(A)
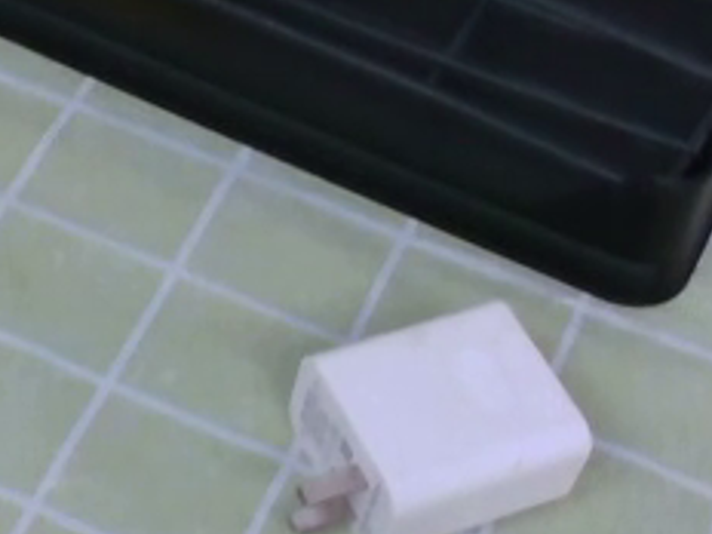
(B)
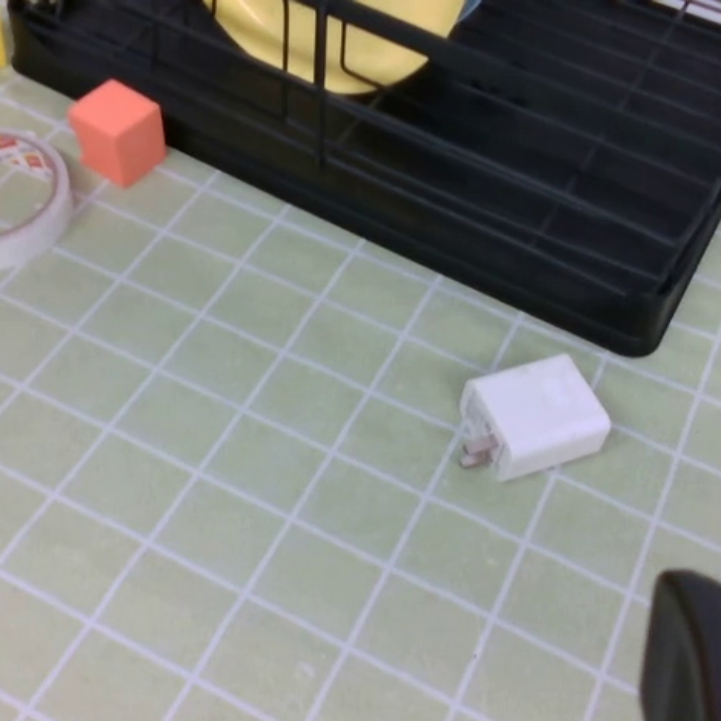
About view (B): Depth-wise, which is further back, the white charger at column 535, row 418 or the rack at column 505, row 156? The rack is further away.
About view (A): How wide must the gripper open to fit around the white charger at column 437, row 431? About 0.066 metres, judging by the image.
